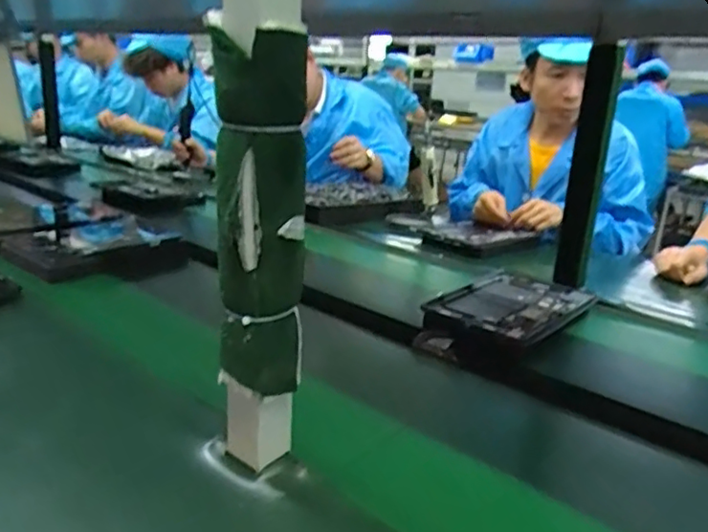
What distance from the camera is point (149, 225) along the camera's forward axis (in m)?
1.370

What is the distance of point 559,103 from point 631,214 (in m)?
0.310

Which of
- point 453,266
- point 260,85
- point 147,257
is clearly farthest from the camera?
point 453,266

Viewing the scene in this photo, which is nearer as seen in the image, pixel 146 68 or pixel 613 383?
pixel 613 383

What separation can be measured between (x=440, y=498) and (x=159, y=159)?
1.657 meters

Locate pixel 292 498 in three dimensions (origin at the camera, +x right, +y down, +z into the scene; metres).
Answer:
(-0.050, 0.188, 0.495)

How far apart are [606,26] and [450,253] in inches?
21.70

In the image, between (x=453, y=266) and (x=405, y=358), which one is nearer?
(x=405, y=358)

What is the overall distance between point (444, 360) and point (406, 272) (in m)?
0.545

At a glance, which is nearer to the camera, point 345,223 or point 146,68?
point 345,223

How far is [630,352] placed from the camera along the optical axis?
0.911 meters

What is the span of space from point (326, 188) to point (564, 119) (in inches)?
22.67

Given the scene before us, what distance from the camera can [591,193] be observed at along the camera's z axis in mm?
967

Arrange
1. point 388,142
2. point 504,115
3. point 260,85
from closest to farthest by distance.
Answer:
point 260,85 < point 504,115 < point 388,142

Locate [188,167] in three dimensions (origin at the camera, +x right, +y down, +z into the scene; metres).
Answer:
(-0.522, -0.310, 1.934)

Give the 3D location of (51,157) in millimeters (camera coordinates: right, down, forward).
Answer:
(-973, -349, 1964)

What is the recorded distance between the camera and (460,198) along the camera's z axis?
157.7cm

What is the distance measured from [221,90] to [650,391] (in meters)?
0.783

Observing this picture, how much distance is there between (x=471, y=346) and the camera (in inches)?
31.69

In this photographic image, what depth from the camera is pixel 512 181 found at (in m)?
1.493

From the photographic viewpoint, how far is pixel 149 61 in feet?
7.338

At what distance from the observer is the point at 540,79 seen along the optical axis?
135.1 centimetres

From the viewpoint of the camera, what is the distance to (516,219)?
136.1 centimetres
